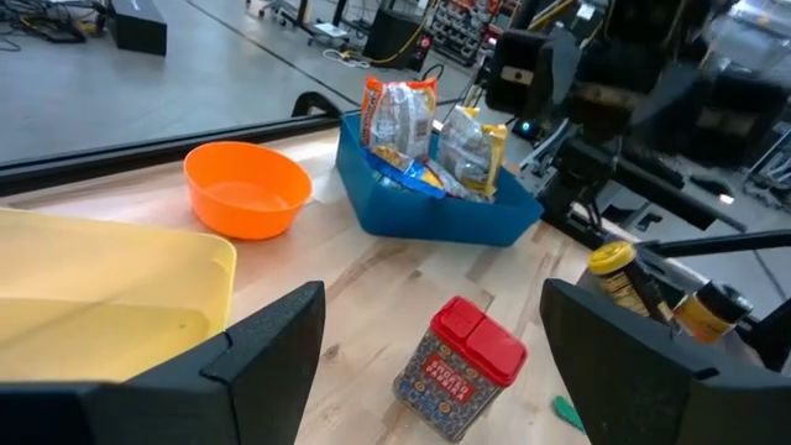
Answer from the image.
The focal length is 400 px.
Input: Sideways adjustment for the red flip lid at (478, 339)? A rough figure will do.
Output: 0.04 meters to the right.
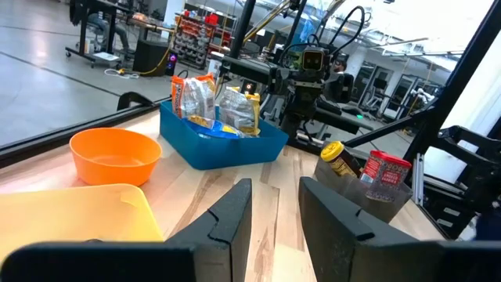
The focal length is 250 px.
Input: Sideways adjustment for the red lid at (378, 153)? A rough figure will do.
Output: 0.21 meters to the right.
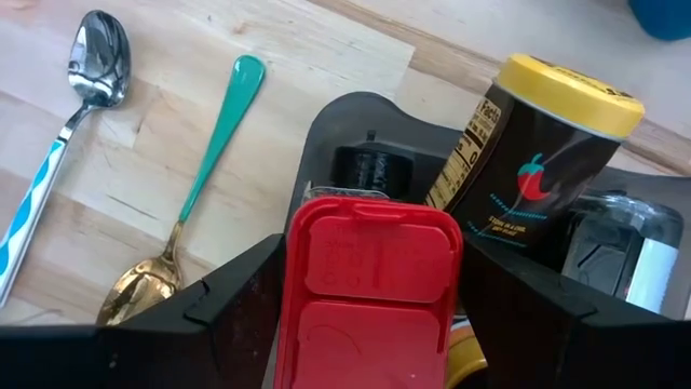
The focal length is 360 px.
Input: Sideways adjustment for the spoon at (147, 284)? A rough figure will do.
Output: 0.13 meters to the left.
